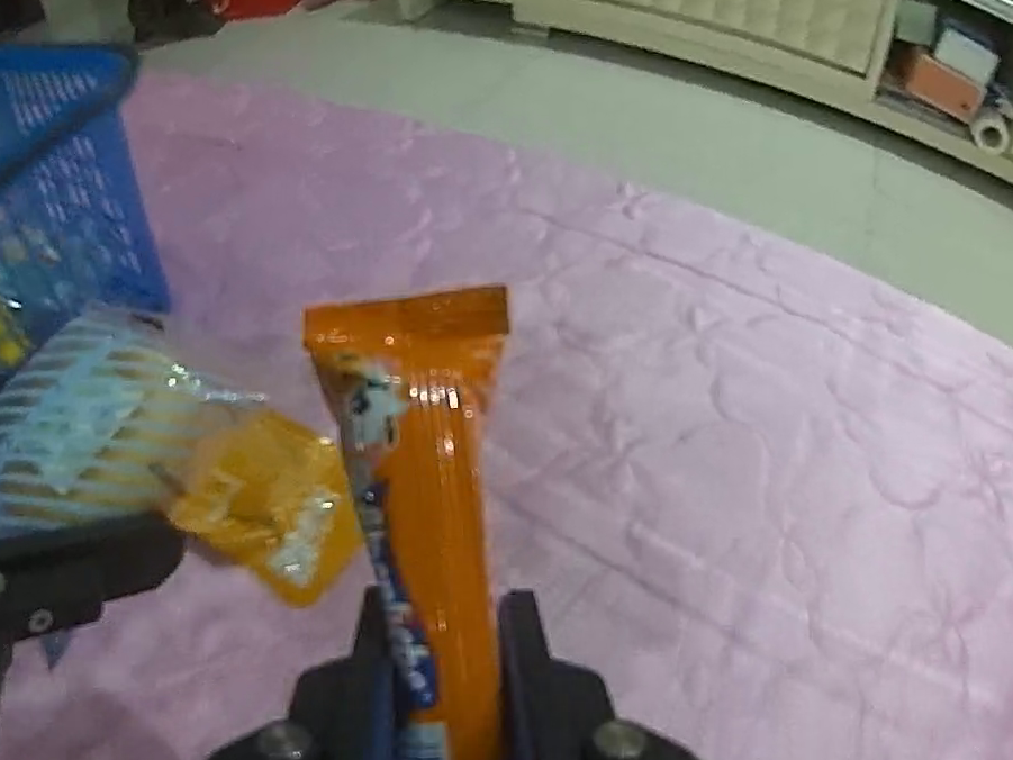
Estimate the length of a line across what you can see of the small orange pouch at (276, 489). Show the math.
Real size ≈ 5.5 cm
Endpoints: (229, 561), (315, 431)
Apparent size = √((315 − 229)² + (561 − 431)²) = 156 px
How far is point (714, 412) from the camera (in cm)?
24.6
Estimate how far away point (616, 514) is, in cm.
22.6
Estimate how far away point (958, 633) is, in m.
0.185
